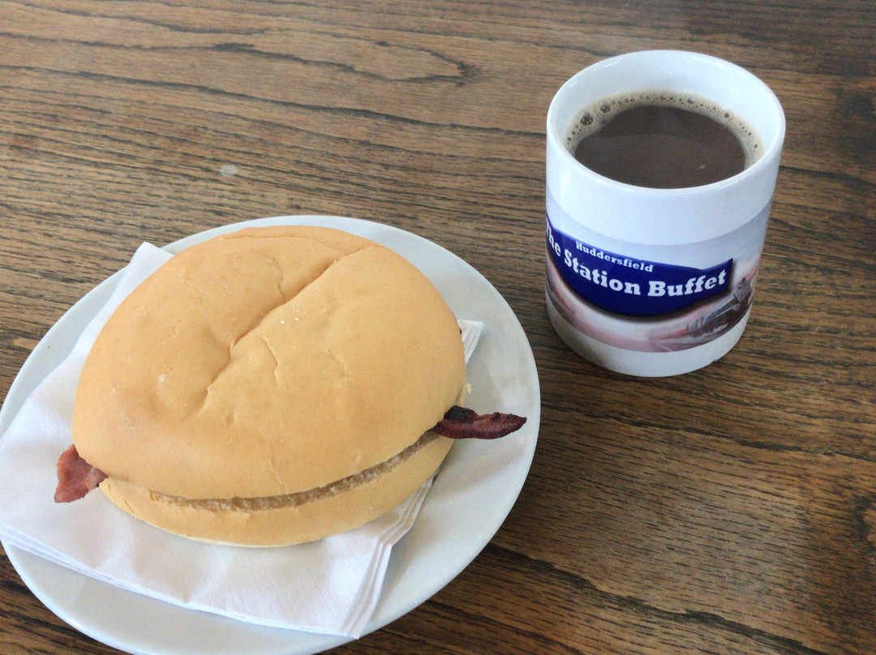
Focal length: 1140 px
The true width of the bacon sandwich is 13.7 cm.
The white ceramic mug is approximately 7.9 cm in width.
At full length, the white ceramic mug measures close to 11.8 cm.
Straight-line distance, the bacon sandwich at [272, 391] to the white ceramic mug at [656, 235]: 14.2 cm.
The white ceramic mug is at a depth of 39.5 cm.
